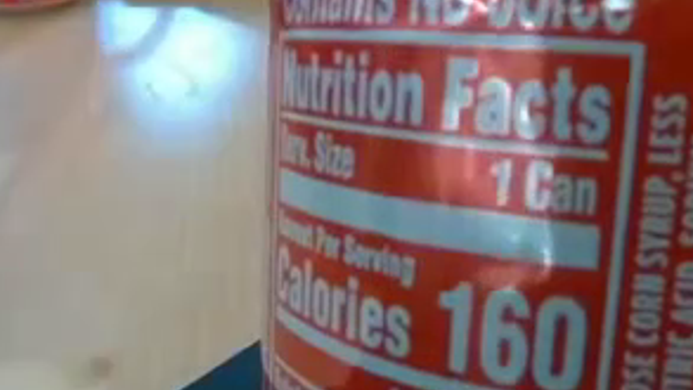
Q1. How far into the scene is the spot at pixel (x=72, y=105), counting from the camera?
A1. 30 cm

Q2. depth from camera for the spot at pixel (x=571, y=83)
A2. 5 cm

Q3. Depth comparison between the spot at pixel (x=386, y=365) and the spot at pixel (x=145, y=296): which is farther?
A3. The spot at pixel (x=145, y=296)

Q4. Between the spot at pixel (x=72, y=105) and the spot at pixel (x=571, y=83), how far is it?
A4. 27 cm

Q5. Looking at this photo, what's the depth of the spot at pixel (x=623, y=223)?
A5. 5 cm

